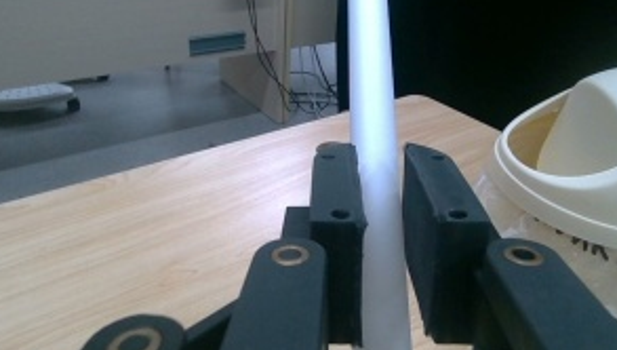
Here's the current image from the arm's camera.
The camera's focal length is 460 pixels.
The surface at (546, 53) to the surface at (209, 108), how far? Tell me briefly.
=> Estimated: 1327 millimetres.
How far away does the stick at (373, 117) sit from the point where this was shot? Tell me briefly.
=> Roughly 103 millimetres from the viewpoint.
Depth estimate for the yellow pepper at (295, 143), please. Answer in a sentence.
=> I can't find the yellow pepper in this picture.
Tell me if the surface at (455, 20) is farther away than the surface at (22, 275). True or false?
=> True
